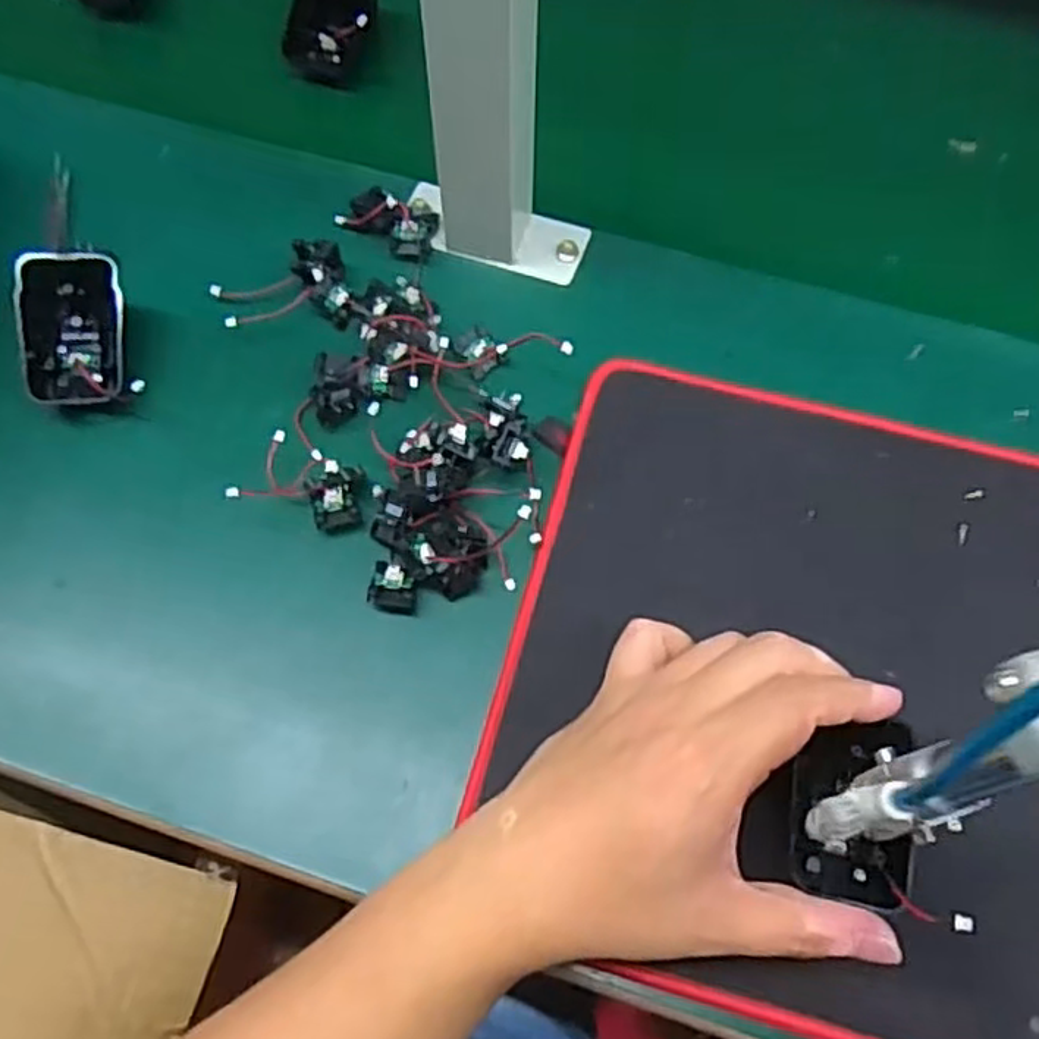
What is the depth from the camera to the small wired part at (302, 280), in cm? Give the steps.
Edges: (222, 322), (342, 258)
True span across the view: about 6.9 cm
Span in pixels = sqrt((342 - 222)^2 + (322 - 258)^2) = 136 px
Focal length: about 910 px
Depth = focal length * true span / span in pixels = 910 * 6.9 / 136 = 46.2 cm
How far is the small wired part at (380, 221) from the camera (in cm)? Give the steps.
Edges: (336, 214), (427, 260)
True span across the view: about 5.3 cm
Span in pixels = sqrt((427 - 336)^2 + (260 - 214)^2) = 102 px
Depth = focal length * true span / span in pixels = 910 * 5.3 / 102 = 47.3 cm
